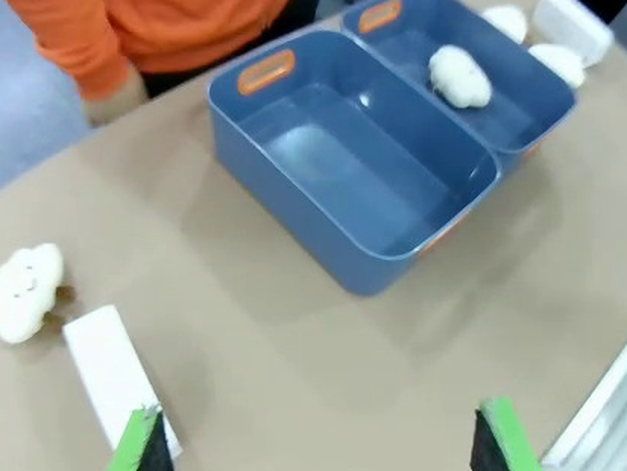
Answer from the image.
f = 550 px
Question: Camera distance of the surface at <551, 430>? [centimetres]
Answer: approx. 50.6 centimetres

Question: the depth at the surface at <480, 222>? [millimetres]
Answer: approx. 628 millimetres

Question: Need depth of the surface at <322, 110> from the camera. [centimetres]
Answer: approx. 66.7 centimetres

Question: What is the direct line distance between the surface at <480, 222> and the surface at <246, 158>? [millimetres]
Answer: approx. 281 millimetres

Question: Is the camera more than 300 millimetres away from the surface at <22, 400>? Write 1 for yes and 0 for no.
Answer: 1

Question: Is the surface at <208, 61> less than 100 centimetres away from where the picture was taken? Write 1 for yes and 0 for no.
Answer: 1

